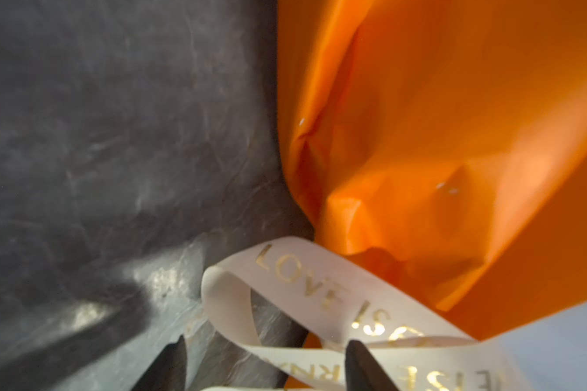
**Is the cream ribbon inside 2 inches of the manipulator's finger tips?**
No

